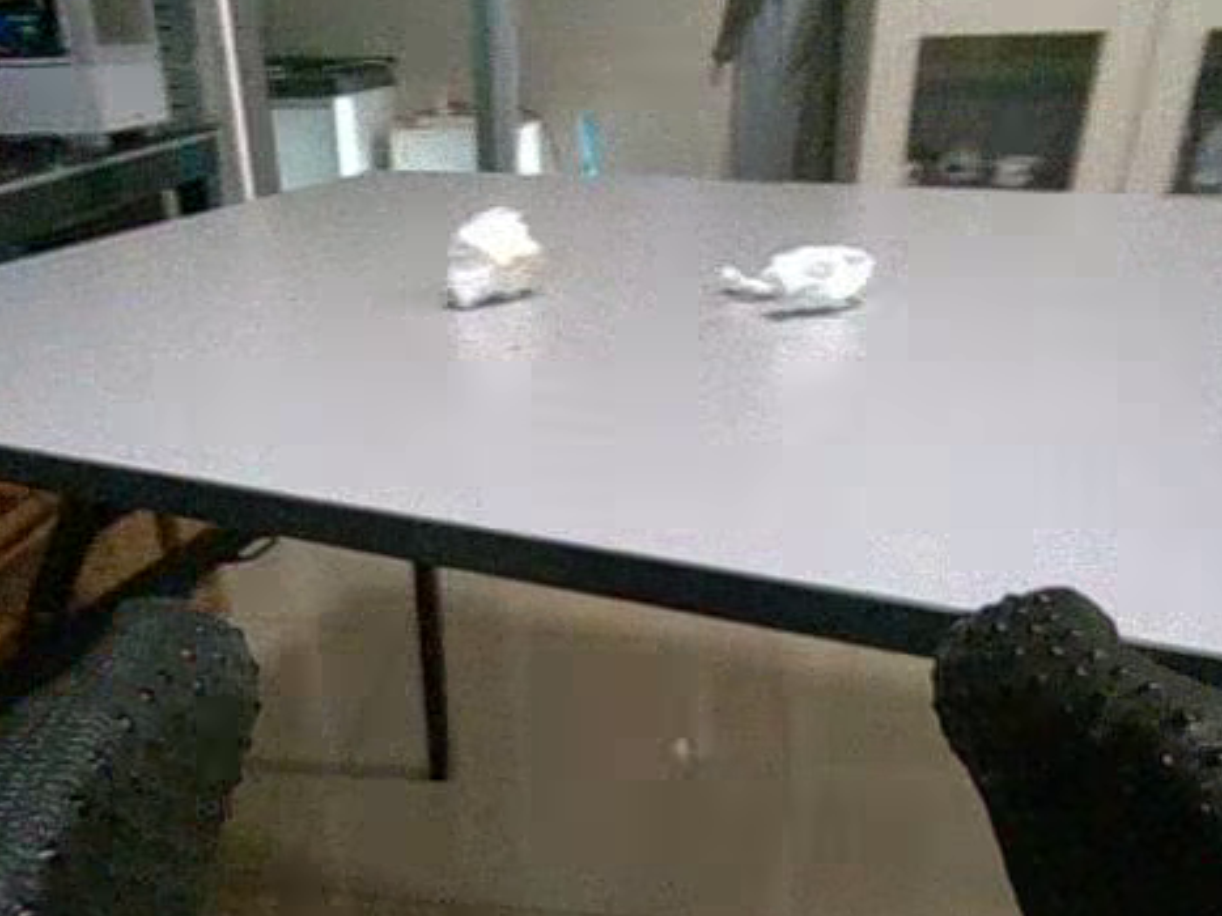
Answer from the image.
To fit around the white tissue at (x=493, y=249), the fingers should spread 1.9 in.
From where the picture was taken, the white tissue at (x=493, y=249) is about 20.8 in away.
